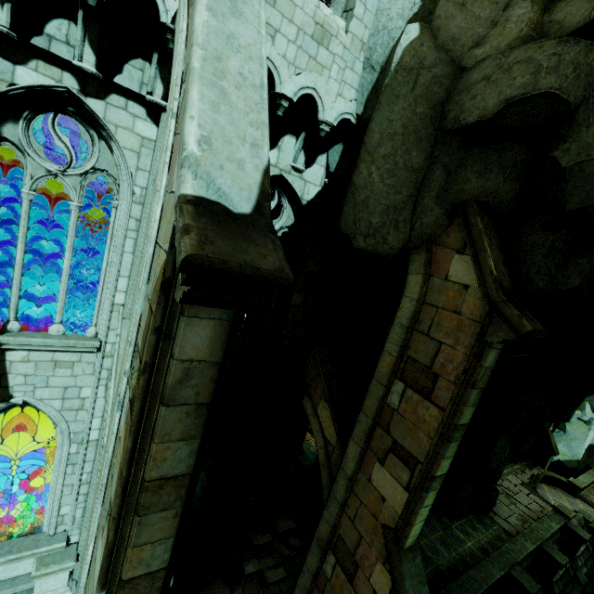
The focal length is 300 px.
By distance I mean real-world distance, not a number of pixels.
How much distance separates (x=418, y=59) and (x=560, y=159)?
3513mm

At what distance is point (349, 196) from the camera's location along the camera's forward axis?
7648 millimetres

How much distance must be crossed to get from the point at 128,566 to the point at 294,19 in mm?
9420

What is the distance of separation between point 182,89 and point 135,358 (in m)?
3.56

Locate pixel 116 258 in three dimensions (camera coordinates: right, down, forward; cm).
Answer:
(-435, -93, 716)

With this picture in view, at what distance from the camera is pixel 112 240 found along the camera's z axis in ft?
23.5

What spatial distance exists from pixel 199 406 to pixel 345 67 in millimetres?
8152

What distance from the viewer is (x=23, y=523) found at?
1044cm

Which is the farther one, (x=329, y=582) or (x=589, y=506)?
(x=589, y=506)

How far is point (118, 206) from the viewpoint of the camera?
7.02 metres

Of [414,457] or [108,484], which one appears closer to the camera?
[108,484]

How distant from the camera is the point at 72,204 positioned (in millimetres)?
6621

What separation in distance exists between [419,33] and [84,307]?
53.3 feet

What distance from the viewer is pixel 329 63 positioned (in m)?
6.93

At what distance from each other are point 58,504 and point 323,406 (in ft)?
25.8

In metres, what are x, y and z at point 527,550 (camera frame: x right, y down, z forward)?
(10.91, 12.01, 14.05)

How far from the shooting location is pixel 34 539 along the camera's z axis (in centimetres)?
823

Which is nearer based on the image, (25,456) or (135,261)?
(135,261)

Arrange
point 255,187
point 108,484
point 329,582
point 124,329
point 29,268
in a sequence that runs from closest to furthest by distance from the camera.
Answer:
point 255,187 < point 108,484 < point 124,329 < point 329,582 < point 29,268

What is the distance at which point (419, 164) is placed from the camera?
6816mm

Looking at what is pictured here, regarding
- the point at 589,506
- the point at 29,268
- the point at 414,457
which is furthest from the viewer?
the point at 589,506

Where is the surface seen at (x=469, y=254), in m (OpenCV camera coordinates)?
(3.65, -0.90, 6.30)

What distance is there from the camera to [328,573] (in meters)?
8.23
